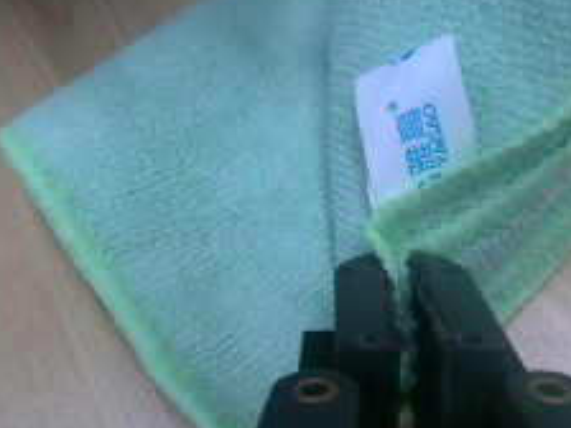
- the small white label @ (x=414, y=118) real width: 20mm
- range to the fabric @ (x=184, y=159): 139mm
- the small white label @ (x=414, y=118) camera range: 105mm
